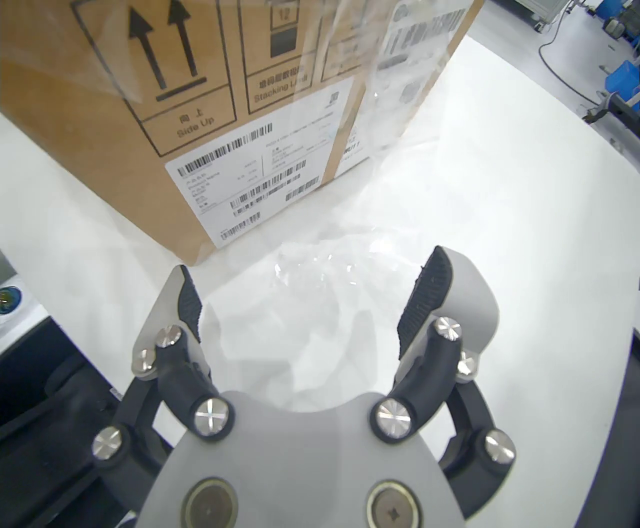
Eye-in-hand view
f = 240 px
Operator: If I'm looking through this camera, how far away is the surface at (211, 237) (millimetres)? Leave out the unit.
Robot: 162
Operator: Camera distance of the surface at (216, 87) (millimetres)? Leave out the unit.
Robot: 81
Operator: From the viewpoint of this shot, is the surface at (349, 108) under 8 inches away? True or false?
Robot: true
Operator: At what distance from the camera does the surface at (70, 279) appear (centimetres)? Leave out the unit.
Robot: 16.8
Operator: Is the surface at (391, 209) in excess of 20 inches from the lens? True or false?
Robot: false
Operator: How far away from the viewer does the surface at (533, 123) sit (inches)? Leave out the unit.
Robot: 11.4
